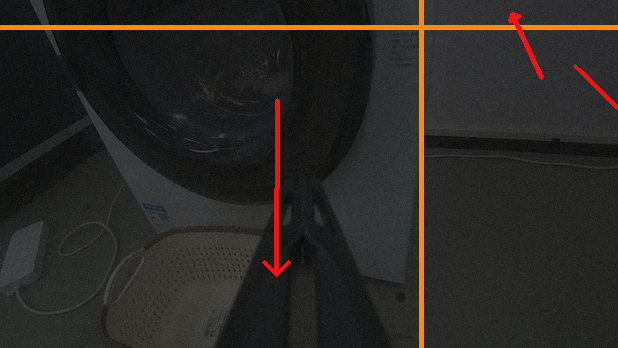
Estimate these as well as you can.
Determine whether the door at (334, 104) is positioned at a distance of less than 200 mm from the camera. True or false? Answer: false
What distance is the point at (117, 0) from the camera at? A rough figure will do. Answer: 399 mm
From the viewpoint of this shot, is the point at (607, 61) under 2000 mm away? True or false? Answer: true
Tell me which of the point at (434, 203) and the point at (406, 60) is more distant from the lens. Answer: the point at (434, 203)
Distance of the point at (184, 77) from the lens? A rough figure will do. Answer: 476 mm
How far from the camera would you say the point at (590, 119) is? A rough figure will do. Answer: 803 mm
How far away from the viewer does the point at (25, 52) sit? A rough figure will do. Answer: 902 mm
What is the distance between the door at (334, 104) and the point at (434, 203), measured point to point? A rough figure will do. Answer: 561 mm
